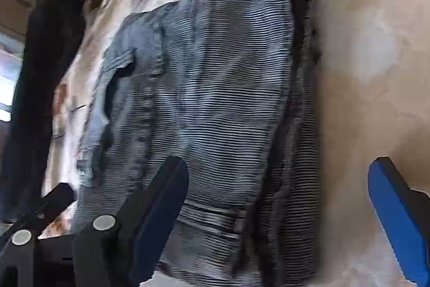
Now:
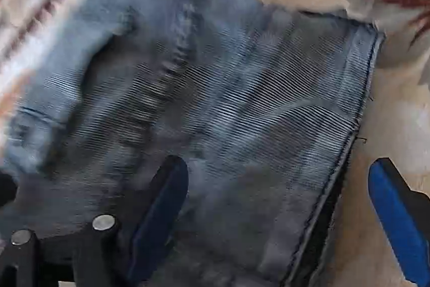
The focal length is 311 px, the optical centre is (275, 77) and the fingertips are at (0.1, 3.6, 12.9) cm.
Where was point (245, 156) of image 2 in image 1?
[209, 113]
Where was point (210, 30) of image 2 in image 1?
[170, 32]
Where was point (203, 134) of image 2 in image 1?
[181, 110]
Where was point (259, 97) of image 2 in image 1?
[209, 62]
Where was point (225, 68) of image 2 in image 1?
[184, 53]
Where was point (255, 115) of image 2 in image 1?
[209, 78]
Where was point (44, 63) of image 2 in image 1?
[92, 114]
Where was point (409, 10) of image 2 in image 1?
out of view
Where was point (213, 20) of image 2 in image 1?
[170, 24]
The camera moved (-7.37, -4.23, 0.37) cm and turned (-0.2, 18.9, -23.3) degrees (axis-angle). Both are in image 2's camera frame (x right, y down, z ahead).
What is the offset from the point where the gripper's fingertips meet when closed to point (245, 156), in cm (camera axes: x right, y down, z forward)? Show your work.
In image 1: (209, 113)
Lens distortion: small
With the camera's turn undone = (209, 113) rotated by (0.2, -18.9, 23.3) degrees = (81, 61)
Parallax in x = 81 − 245 = -164 px
Pixels from centre = 81 − 275 = -194 px
Depth = (focal length × move right − pixels from centre × move ahead) / parallax = (311 × (-7.37) − (-194) × 0.37) / (-164) = (-2292.07 − (-71.78)) / (-164) = -2220.29 / (-164) = 13.5 cm
Right of the camera = (x − centre x) × depth / focal length = (245 − 275) × 13.5 / 311 = -1.3 cm
Down from the camera = (y − centre y) × depth / focal length = (156 − 77) × 13.5 / 311 = 3.4 cm
Offset = (right, down, depth) − fingertips = (-1.3, 3.4, 13.5) − (0.1, 3.6, 12.9) = (-1.4, -0.2, 0.6) cm
Would the fingertips close on that exact spot? maybe
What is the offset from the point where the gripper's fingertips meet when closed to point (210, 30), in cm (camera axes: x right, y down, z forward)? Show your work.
In image 1: (170, 32)
Lens distortion: small
With the camera's turn undone = (170, 32) rotated by (0.2, -18.9, 23.3) degrees = (73, -45)
Parallax in x = 73 − 210 = -137 px
Pixels from centre = 73 − 275 = -202 px
Depth = (focal length × move right − pixels from centre × move ahead) / parallax = (311 × (-7.37) − (-202) × 0.37) / (-137) = (-2292.07 − (-74.74)) / (-137) = -2217.33 / (-137) = 16.2 cm
Right of the camera = (x − centre x) × depth / focal length = (210 − 275) × 16.2 / 311 = -3.4 cm
Down from the camera = (y − centre y) × depth / focal length = (30 − 77) × 16.2 / 311 = -2.4 cm
Offset = (right, down, depth) − fingertips = (-3.4, -2.4, 16.2) − (0.1, 3.6, 12.9) = (-3.5, -6.0, 3.3) cm
Would the fingertips close on that exact spot? no
